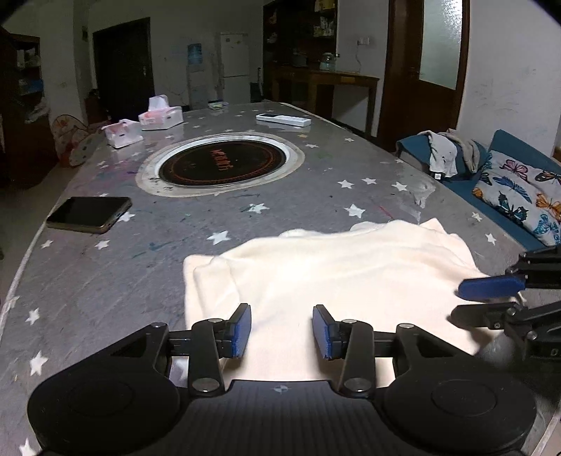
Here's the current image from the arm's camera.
How long would a straight line from pixel (373, 271) to pixel (383, 40) be? In centimeters, please. A rough figure will do. Format: JSON
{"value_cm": 263}
Need depth of pixel (80, 127) from the camera. In centimeters, please. A rough figure will do. Format: JSON
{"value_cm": 260}
Report the depth value at pixel (196, 375). In centimeters, please. A rough figure will do. Format: JSON
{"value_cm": 6}
Can you tell how far pixel (63, 172) is from the camera? In centimeters, please. A rough figure will do. Format: JSON
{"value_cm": 226}
Order pixel (260, 277) and pixel (383, 40) by distance to the camera: which is closest? Format: JSON
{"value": "pixel (260, 277)"}
